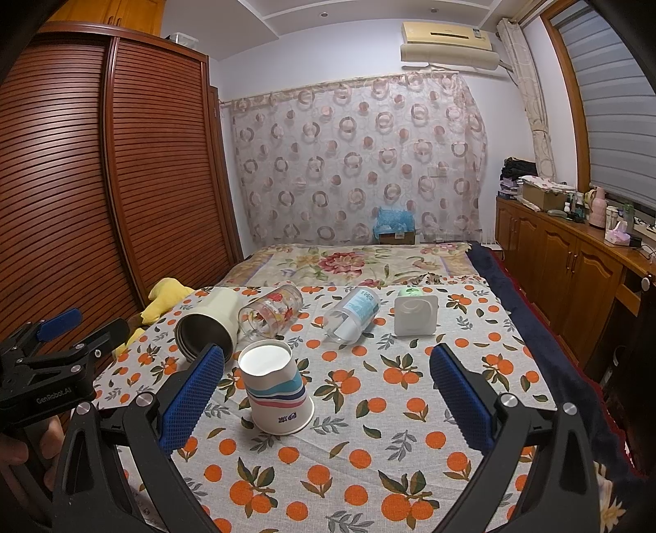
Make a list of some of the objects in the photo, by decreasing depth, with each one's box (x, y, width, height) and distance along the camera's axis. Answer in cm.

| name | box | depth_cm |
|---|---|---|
| blue plastic bag | [373, 209, 42, 30] | 207.7 |
| cardboard box | [378, 231, 37, 14] | 196.0 |
| yellow plush toy | [141, 278, 53, 47] | 67.4 |
| clear floral glass | [239, 285, 64, 56] | 35.2 |
| white plastic container | [323, 287, 57, 58] | 34.2 |
| white plastic container | [394, 287, 44, 49] | 33.6 |
| white paper cup | [238, 339, 76, 96] | 21.1 |

